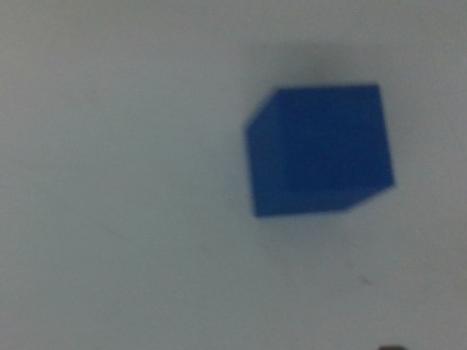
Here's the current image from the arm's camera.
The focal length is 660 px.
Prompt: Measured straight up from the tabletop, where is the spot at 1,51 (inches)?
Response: 0.0 in

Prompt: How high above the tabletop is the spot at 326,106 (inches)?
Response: 2.0 in

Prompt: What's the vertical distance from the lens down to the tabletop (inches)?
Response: 12.8 in

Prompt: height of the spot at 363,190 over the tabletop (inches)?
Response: 2.0 in

